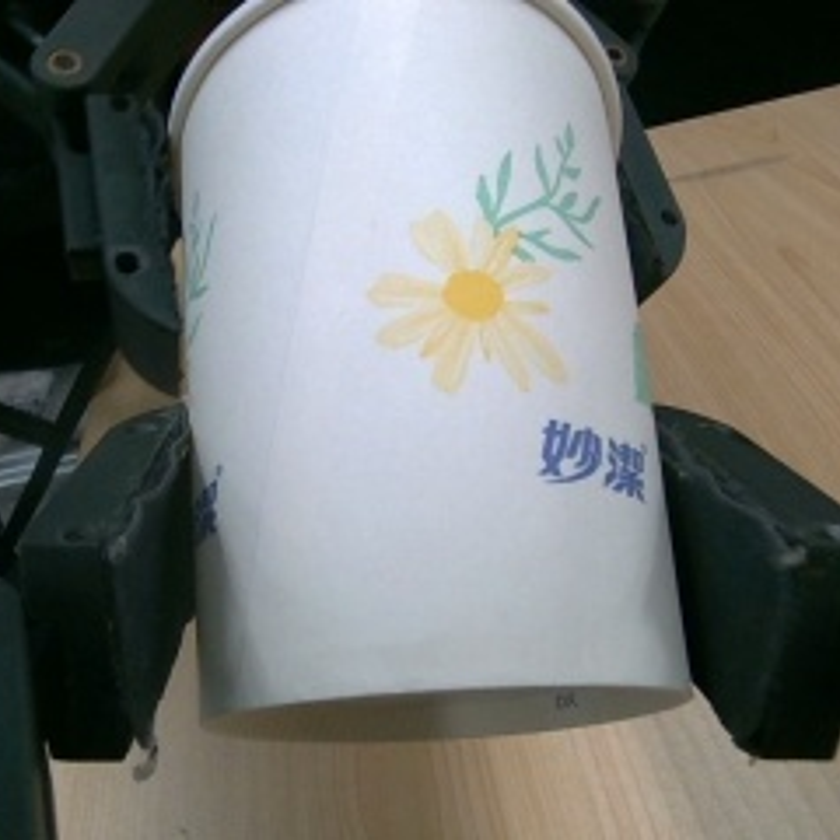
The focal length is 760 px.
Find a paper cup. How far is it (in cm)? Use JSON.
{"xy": [439, 600], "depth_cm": 6.1}
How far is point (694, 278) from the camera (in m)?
0.361
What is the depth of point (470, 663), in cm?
6.0
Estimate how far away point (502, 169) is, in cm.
7.4
